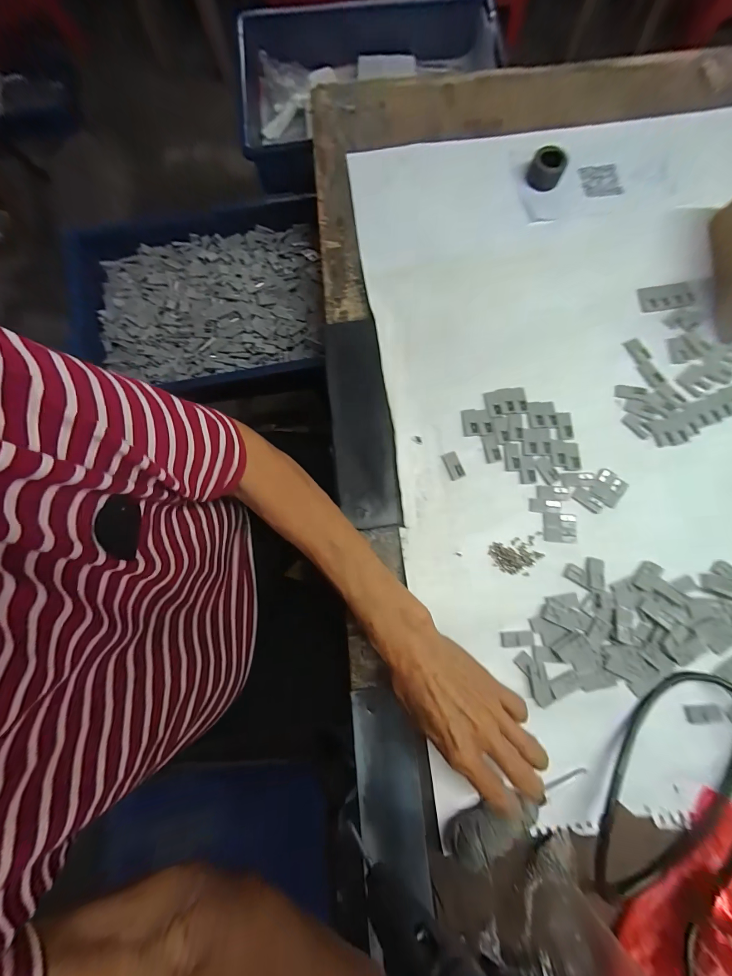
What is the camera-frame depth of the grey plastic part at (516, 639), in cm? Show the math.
Edge pixels: (500, 640), (533, 637)
True size across the line of sight ~ 3.0 cm
Apparent size = sqrt((533 - 500)**2 + (640 - 637)**2) = 33 px
Focal length ~ 320 px
Distance from the camera = focal length * true size / apparent size = 320 * 3.0 / 33 = 29.1 cm
